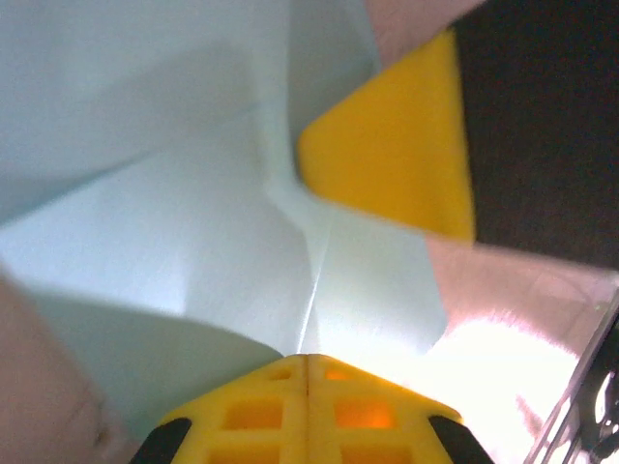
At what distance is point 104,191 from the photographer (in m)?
0.06

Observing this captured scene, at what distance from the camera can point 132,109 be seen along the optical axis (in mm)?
66

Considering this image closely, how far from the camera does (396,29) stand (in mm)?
106

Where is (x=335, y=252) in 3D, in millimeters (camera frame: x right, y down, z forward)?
(8, 5, 99)

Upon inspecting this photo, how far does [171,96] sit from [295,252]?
4.3cm

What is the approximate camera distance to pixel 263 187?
84mm

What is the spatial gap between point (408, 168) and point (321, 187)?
0.88 inches

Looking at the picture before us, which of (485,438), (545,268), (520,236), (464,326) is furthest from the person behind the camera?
(545,268)

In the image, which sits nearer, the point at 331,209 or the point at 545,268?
the point at 331,209

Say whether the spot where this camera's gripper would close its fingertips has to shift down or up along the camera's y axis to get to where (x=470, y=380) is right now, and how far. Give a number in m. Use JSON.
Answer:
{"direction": "down", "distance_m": 0.025}

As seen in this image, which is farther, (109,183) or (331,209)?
(331,209)

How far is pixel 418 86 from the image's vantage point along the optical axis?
0.06 m

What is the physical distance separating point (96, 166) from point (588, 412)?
33.3 centimetres

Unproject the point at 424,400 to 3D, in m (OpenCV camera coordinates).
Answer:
(0.022, 0.030, 0.068)

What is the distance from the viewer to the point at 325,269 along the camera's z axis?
98mm

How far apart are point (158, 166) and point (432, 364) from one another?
4.48 inches

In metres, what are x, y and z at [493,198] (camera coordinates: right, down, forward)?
(0.031, -0.006, 0.061)

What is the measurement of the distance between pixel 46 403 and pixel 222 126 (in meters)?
0.06

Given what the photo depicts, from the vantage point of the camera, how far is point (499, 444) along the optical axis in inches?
7.00

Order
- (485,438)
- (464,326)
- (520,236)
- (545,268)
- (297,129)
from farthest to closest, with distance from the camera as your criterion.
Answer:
(545,268) → (485,438) → (464,326) → (297,129) → (520,236)

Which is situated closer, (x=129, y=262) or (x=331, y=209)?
(x=129, y=262)

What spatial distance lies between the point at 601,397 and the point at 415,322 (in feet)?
0.81

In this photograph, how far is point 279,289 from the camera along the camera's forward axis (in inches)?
3.51

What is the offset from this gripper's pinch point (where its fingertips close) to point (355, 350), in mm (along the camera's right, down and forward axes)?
(14, -2, 15)

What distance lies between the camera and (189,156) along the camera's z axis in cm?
7.3

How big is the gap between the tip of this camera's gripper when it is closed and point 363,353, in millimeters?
24

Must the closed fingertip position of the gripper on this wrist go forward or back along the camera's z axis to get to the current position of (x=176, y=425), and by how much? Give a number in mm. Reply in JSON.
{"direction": "back", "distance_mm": 31}
